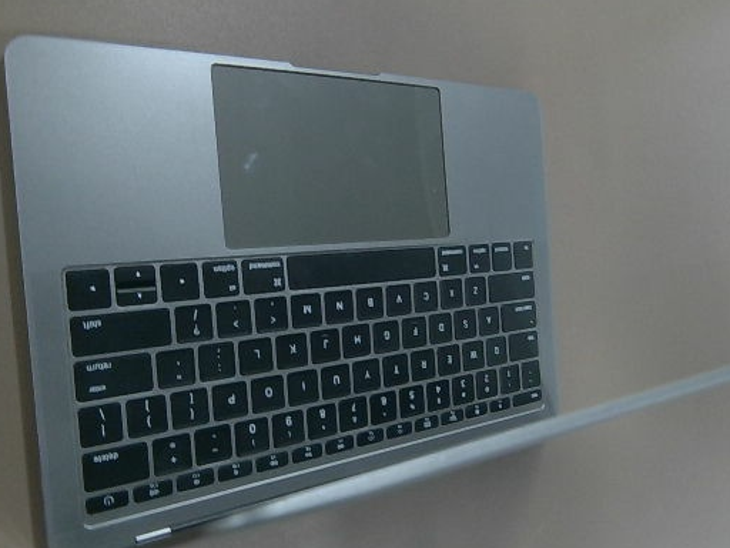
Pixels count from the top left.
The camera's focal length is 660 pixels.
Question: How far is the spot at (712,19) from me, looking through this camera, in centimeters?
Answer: Approx. 55.9 centimeters.

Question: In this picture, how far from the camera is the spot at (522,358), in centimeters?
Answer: Approx. 41.2 centimeters.

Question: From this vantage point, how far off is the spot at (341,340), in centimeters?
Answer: Approx. 33.6 centimeters.

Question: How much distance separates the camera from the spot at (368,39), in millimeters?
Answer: Approx. 362 millimeters.

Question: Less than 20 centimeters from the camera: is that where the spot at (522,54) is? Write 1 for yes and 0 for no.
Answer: 0

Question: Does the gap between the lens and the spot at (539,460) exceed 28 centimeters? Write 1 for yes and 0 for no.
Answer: 1

